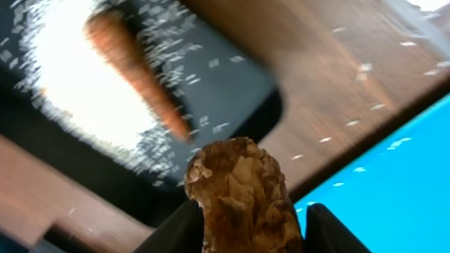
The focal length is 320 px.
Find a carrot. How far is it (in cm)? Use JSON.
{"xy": [110, 37], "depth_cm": 22.2}
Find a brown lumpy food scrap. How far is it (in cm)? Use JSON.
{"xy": [268, 226], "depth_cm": 8.1}
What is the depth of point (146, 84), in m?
0.248
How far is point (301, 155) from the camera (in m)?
0.282
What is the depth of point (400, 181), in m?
0.279
